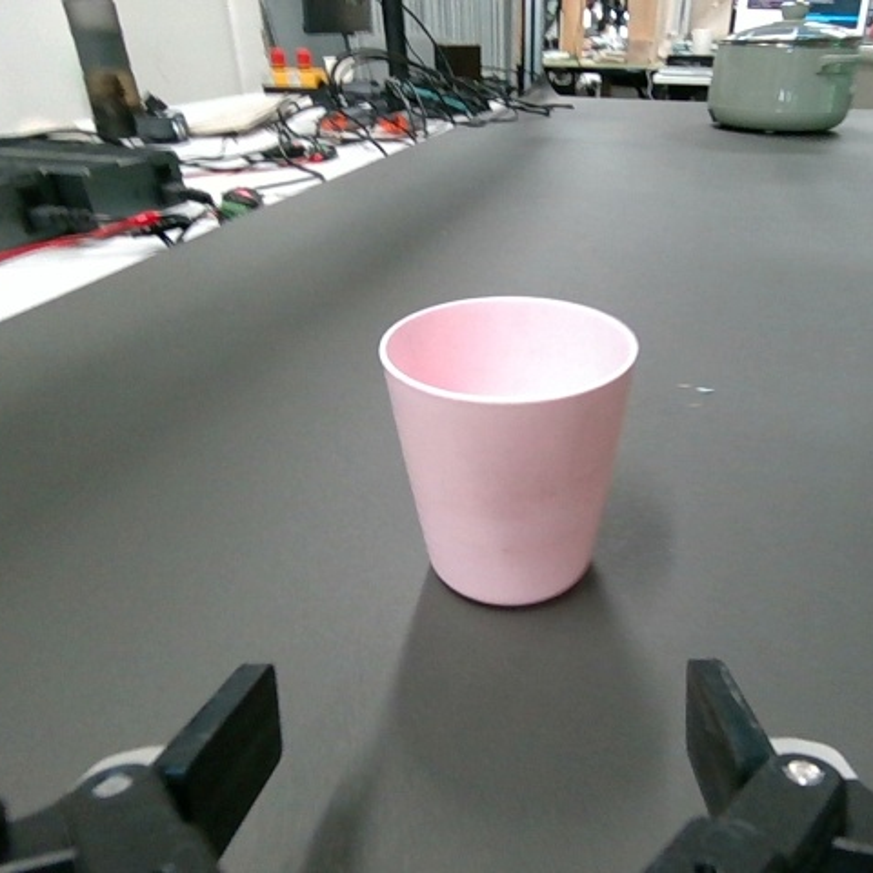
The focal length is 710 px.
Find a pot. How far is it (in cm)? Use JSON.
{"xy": [782, 73], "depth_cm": 113.8}
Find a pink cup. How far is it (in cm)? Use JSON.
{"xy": [511, 491], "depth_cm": 19.7}
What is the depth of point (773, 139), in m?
1.158
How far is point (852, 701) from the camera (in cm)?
19.9
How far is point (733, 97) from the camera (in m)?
1.200
